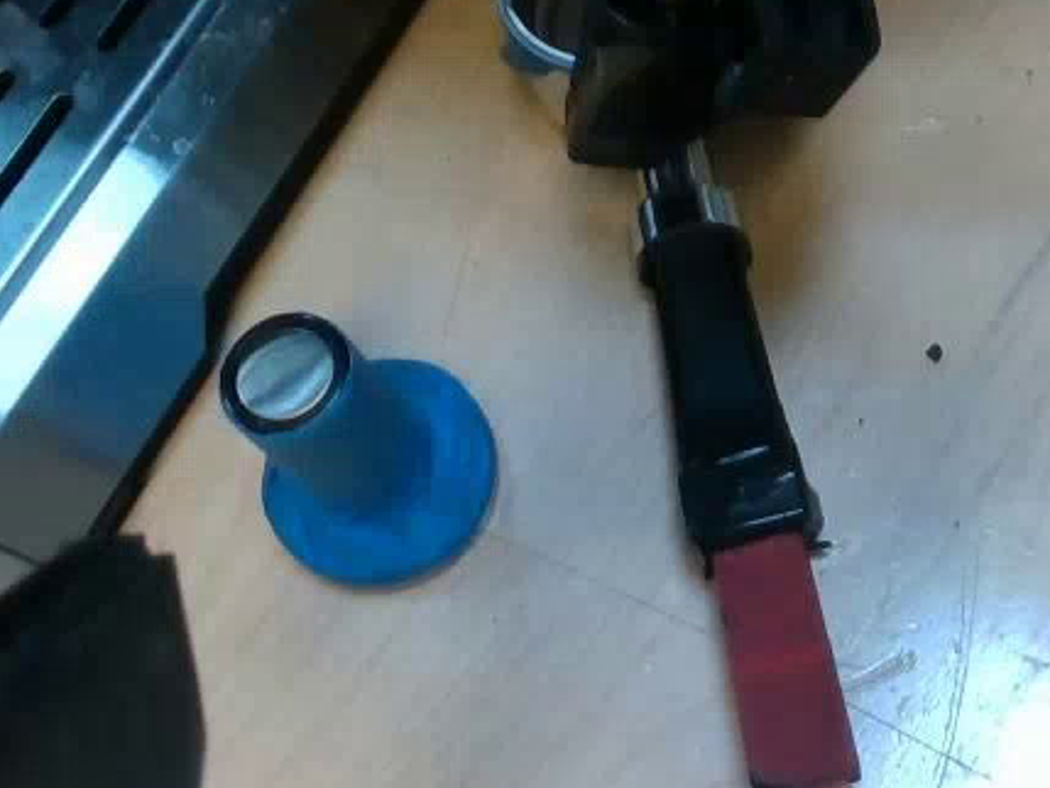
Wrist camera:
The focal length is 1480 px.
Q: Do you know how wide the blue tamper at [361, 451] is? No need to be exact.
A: 5 centimeters.
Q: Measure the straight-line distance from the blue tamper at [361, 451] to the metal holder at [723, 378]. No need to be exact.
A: 8 centimeters.
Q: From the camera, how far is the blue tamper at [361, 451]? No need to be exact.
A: 29 centimeters.
